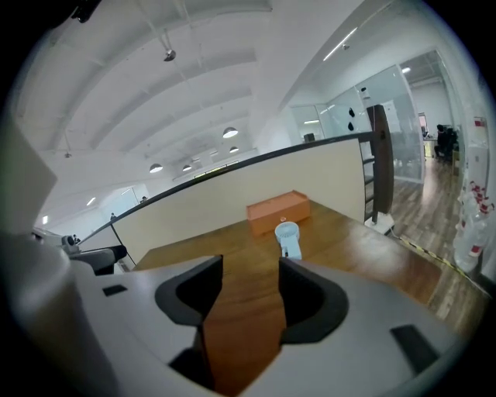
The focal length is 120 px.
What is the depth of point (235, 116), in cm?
400.1
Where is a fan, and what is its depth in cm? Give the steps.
Location: (288, 237)
Edges: (277, 241), (298, 239)
Apparent size = sqrt((298 - 277)^2 + (241 - 239)^2) = 21 px
Actual size: about 5.7 cm
Depth = focal length * actual size / apparent size = 120 * 5.7 / 21 = 32.6 cm
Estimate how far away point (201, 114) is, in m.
3.267
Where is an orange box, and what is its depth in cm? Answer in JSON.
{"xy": [278, 212], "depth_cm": 41.6}
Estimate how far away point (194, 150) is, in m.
5.036
